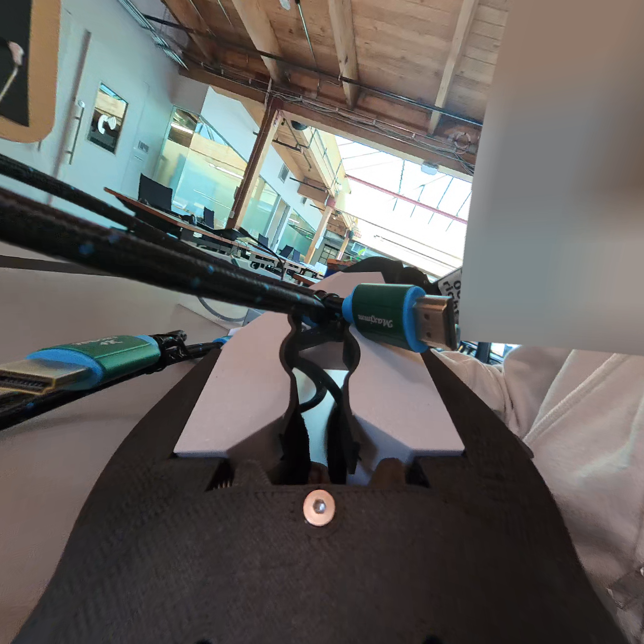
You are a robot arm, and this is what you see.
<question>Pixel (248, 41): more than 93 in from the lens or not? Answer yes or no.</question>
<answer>yes</answer>
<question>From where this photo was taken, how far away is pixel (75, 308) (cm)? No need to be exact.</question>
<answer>approx. 31 cm</answer>
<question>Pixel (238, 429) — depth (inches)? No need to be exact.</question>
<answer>approx. 3 in</answer>
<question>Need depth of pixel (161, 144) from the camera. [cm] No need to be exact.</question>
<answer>approx. 488 cm</answer>
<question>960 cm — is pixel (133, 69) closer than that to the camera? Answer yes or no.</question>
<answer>yes</answer>
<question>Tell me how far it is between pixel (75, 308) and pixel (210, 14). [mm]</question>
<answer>approx. 5647 mm</answer>
